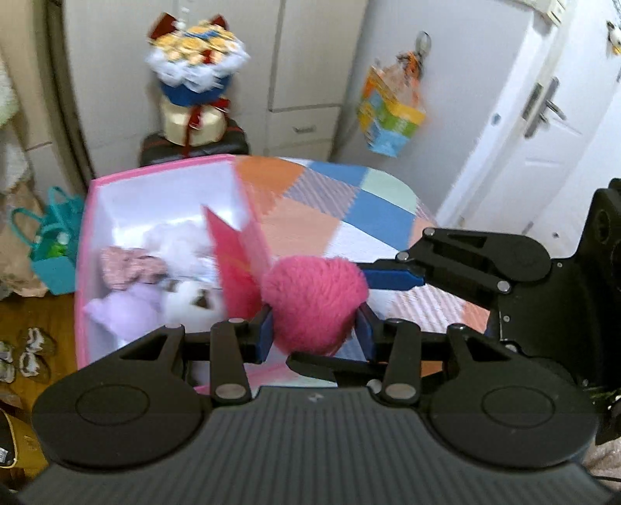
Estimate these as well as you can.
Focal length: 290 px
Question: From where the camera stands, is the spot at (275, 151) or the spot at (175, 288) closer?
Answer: the spot at (175, 288)

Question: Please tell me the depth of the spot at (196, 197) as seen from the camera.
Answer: approximately 399 millimetres

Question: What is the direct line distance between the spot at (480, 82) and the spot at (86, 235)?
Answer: approximately 887 millimetres

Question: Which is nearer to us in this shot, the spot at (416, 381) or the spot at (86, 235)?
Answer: the spot at (416, 381)

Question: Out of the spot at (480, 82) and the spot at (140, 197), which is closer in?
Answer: the spot at (140, 197)

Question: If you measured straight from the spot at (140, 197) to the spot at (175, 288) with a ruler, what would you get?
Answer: approximately 167 millimetres

